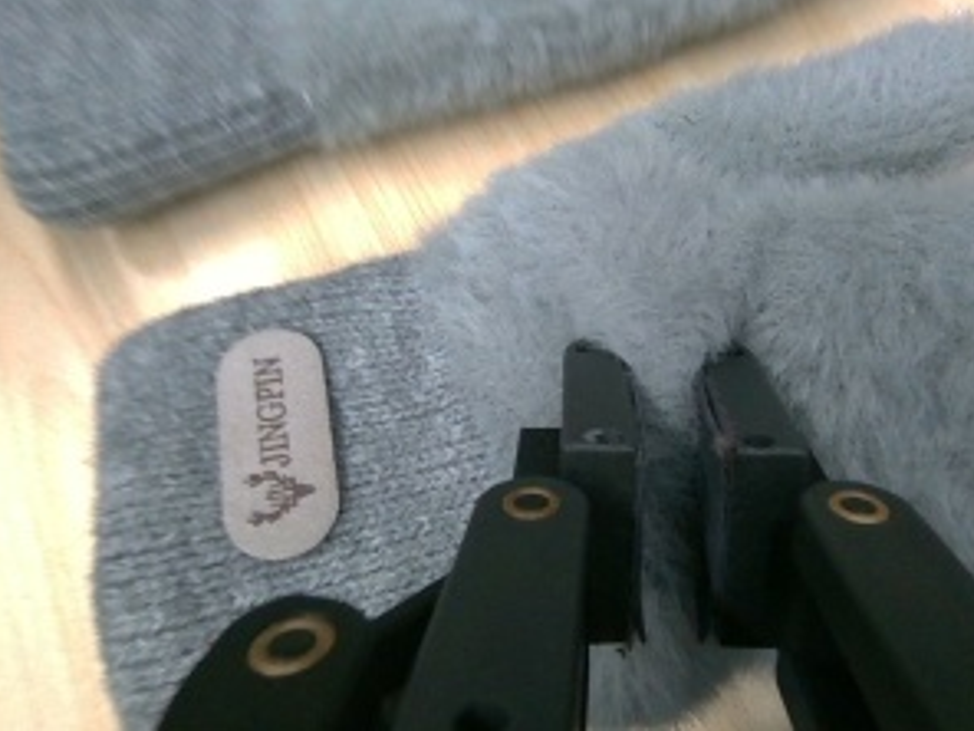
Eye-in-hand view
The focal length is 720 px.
How wide is the tan label from the gripper's point of view (meters)? A rough figure will do. Tell me briefly. My estimate is 0.02 m.
how long is the tan label actually, not in the image
Measure in meters. A rough figure will do. Tell me briefly. It comes to about 0.04 m.
